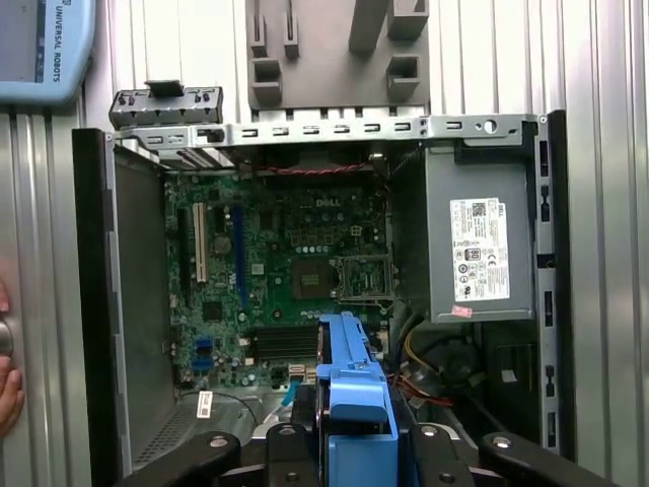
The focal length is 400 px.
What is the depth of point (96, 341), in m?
0.289
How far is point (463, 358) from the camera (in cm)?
45.6
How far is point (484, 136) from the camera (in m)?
0.290
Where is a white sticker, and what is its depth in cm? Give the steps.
Location: (479, 220)
Opposite edges: (477, 198), (482, 300)
Apparent size = √((482 − 477)² + (300 − 198)²) = 102 px
True size ≈ 7.8 cm
Depth = focal length × true size ÷ apparent size = 400 × 7.8 ÷ 102 = 30.6 cm
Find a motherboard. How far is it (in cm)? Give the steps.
Location: (271, 253)
Opposite edges: (169, 281), (393, 278)
Apparent size = √((393 − 169)² + (281 − 278)²) = 224 px
True size ≈ 24.6 cm
Depth = focal length × true size ÷ apparent size = 400 × 24.6 ÷ 224 = 43.9 cm
